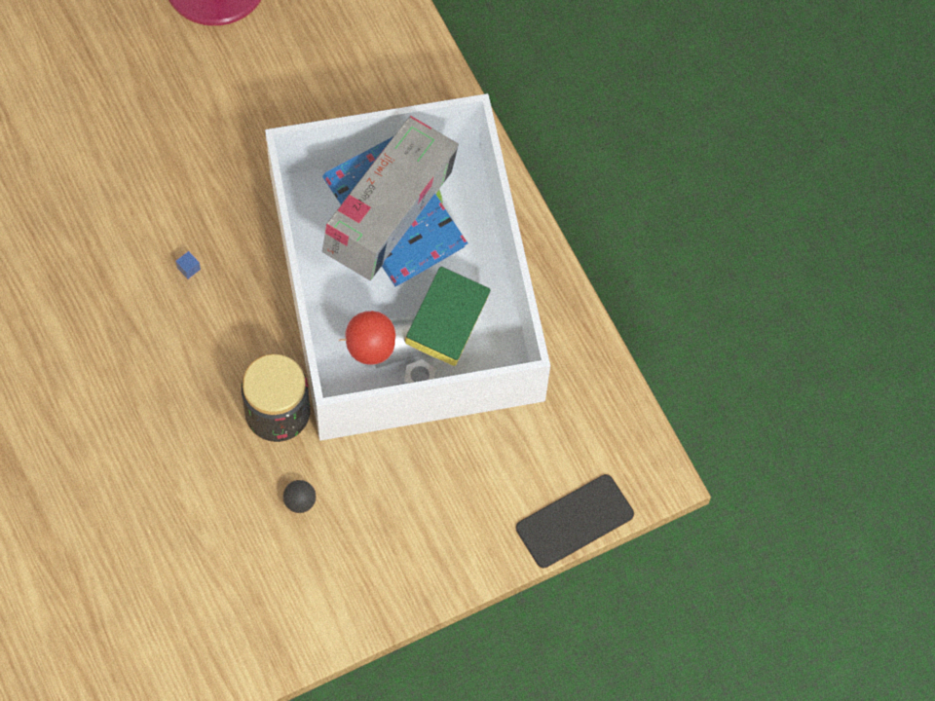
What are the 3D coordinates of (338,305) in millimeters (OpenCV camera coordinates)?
(-172, -60, 3213)

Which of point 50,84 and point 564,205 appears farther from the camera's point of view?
point 564,205

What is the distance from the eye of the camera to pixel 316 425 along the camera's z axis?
314.7 centimetres

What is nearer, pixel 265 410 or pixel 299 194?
pixel 265 410

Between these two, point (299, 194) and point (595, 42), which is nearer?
point (299, 194)

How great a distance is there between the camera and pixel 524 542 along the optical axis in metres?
3.084

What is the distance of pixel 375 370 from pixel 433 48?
497mm

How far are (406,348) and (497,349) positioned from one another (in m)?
0.132

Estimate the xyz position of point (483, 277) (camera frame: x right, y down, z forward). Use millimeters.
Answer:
(22, -97, 3234)

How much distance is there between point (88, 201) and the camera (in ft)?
10.720

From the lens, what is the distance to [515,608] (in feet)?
13.059

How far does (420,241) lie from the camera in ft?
10.334

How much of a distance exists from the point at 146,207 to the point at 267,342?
0.260 metres

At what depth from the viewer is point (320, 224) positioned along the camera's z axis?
325.9 cm

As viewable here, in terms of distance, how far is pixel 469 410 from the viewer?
314.6 cm

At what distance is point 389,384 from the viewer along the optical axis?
3.170 m

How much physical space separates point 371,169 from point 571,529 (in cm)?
52.9
